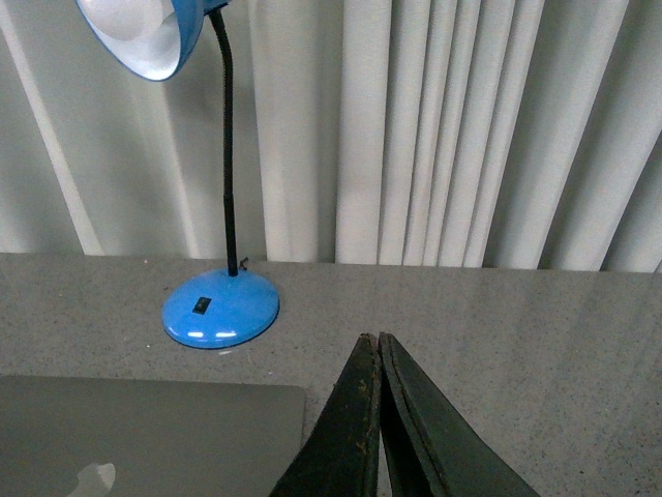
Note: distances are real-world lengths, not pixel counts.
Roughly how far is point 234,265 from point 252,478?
0.850 ft

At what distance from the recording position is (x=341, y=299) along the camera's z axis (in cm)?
53.1

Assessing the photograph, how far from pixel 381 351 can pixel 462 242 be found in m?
0.51

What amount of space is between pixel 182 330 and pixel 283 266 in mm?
183

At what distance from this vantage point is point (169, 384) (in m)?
0.40

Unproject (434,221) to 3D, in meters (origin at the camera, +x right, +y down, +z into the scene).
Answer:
(0.141, -0.044, 0.561)

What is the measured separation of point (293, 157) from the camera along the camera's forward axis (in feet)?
1.70

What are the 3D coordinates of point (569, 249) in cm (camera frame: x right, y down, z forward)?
(34.6, -0.6, 59.5)

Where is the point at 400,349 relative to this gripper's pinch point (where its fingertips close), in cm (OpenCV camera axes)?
(0.8, -0.1, -0.9)

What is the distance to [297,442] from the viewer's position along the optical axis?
347 millimetres

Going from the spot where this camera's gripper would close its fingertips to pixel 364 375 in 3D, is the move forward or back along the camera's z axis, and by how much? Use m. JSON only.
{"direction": "back", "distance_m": 0.020}

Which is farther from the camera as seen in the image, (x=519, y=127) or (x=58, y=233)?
(x=58, y=233)

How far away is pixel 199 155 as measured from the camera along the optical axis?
534 mm

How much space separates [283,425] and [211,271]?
0.24m

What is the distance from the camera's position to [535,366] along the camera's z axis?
0.43 meters

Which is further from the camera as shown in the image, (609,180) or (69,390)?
(609,180)

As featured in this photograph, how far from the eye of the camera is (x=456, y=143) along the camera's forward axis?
19.60 inches

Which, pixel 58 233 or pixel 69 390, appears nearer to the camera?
pixel 69 390

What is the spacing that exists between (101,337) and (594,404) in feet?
1.71

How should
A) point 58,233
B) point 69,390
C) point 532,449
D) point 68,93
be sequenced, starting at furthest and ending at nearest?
1. point 58,233
2. point 68,93
3. point 69,390
4. point 532,449

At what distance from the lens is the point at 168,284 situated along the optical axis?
55.6cm

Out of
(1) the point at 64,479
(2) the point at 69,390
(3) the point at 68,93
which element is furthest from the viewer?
(3) the point at 68,93

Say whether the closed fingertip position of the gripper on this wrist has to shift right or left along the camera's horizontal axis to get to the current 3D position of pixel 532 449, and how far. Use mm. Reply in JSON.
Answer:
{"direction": "right", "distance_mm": 164}

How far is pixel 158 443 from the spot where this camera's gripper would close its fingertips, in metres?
0.32

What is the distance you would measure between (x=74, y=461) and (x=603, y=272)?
67.4 centimetres

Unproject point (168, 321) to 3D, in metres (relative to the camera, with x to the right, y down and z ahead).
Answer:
(-0.188, 0.078, 0.471)

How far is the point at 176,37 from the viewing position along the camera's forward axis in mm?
320
